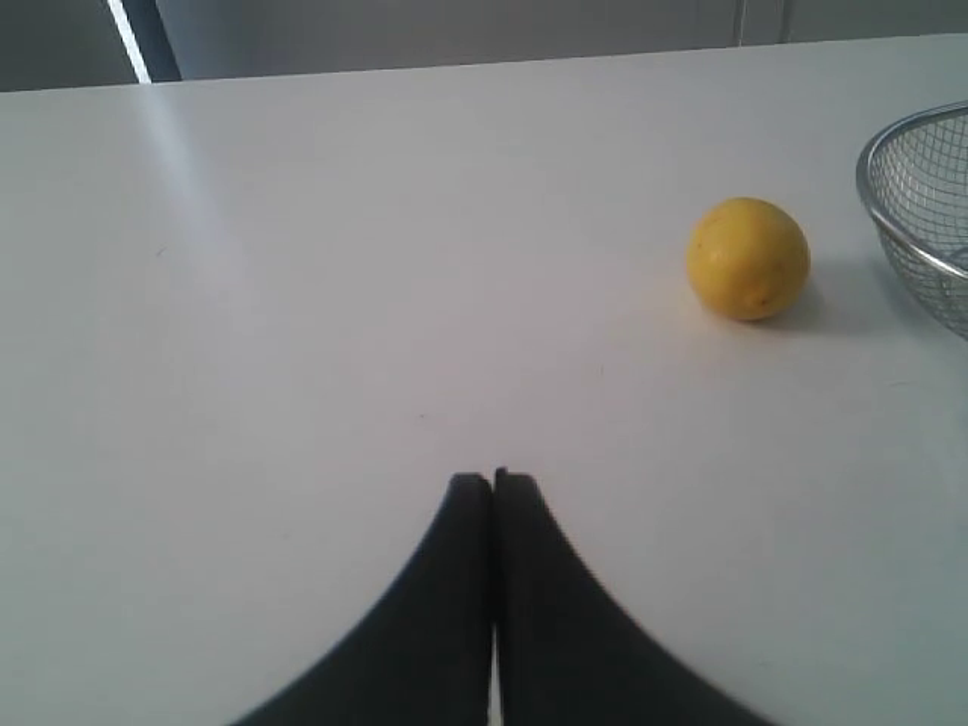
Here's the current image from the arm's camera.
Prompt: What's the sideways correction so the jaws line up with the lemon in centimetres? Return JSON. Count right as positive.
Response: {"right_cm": 12}

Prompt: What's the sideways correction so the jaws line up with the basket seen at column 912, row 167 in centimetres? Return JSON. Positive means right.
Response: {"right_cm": 23}

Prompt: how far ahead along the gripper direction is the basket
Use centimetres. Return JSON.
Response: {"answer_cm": 30}

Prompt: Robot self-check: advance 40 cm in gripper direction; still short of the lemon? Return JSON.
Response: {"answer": false}

